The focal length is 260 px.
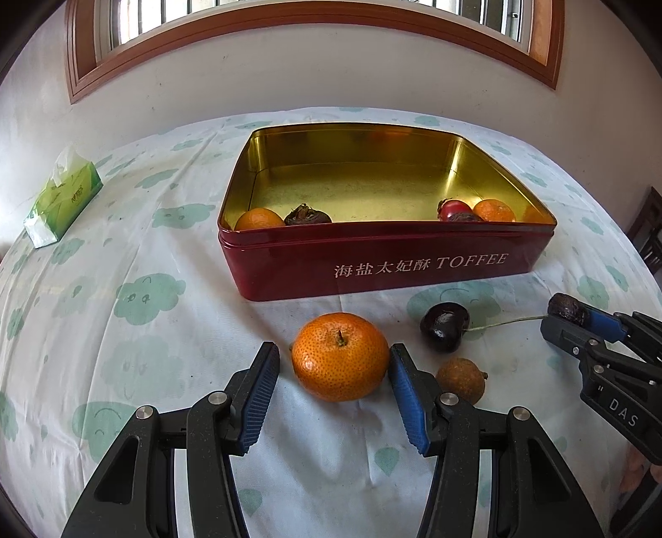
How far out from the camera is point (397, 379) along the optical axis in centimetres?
9.8

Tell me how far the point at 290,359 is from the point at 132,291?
13.3 centimetres

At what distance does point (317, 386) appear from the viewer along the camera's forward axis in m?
0.096

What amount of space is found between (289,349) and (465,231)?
0.374ft

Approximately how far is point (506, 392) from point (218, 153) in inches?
15.70

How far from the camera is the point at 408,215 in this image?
0.211 meters

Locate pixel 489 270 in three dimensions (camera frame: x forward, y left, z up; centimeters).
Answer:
(15.8, -11.2, 0.0)

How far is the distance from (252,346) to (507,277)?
18.6 centimetres

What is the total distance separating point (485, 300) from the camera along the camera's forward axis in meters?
0.151

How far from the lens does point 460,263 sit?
0.485 ft

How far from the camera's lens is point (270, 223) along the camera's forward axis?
0.150 meters

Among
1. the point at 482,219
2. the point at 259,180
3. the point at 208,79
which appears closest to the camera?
the point at 482,219

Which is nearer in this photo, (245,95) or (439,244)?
(439,244)

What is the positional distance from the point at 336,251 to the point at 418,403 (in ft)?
0.263

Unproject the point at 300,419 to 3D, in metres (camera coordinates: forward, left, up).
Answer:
(0.103, 0.014, -0.069)

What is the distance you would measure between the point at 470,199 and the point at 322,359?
0.234 meters

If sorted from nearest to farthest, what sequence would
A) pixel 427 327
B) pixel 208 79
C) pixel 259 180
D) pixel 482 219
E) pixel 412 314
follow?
pixel 427 327 → pixel 412 314 → pixel 482 219 → pixel 259 180 → pixel 208 79

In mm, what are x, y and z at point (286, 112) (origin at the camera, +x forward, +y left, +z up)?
(440, 88, 311)

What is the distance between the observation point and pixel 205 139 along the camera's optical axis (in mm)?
362

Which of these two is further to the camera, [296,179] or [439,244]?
[296,179]

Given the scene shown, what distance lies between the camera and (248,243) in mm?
118

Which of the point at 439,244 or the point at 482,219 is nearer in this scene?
the point at 439,244

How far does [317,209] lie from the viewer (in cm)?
21.2
